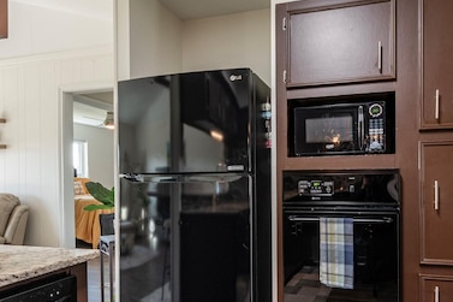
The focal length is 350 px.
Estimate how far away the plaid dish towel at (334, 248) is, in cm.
194.0
